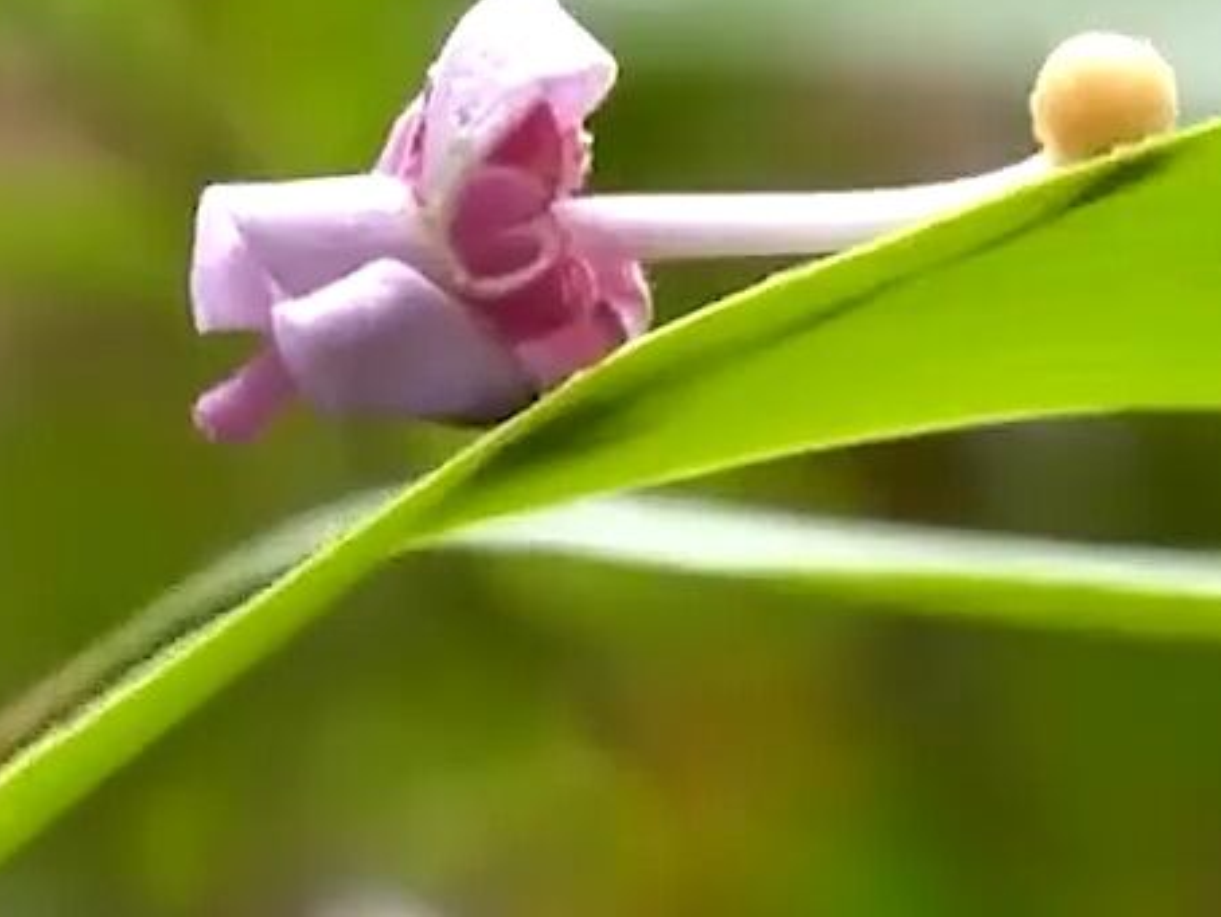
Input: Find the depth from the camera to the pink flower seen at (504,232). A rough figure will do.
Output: It's 14 centimeters away.
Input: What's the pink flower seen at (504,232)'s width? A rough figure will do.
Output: Best guess: 1 centimeter.
